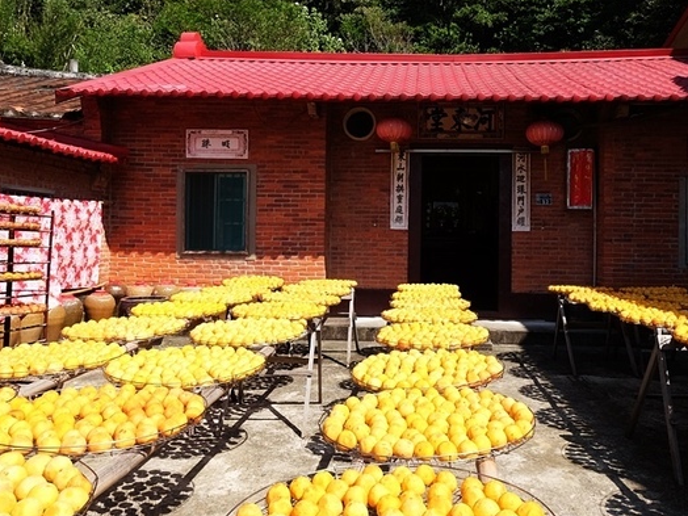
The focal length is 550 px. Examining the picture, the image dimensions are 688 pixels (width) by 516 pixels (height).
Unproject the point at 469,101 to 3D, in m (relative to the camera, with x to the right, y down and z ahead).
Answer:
(1.97, -2.44, 8.32)

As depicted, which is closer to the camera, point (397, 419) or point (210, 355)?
point (397, 419)

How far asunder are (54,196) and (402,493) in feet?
24.7

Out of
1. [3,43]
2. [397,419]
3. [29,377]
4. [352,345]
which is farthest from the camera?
[3,43]

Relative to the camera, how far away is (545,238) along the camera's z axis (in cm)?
898

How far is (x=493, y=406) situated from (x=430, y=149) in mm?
6664

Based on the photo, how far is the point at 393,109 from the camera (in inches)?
356

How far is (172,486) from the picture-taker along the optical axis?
4180 millimetres

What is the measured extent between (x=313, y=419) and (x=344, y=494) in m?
3.25

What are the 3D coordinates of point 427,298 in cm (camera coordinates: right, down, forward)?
(103, 48, 663)

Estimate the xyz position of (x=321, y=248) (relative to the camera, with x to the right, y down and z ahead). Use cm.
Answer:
(-34, -17, 912)

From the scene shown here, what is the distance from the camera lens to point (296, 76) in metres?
9.51

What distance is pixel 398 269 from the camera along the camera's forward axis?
9.38 m

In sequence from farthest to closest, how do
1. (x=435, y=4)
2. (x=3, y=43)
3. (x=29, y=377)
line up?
(x=435, y=4) > (x=3, y=43) > (x=29, y=377)

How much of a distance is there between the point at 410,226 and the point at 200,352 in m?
5.52

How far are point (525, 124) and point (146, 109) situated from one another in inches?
247

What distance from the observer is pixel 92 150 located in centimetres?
853

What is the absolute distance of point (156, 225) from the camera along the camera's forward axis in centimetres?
943

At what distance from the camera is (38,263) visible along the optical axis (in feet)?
26.0

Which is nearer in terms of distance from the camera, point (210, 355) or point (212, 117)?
point (210, 355)

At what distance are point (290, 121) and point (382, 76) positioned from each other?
1.84m

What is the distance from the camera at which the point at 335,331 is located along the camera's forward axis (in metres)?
8.75
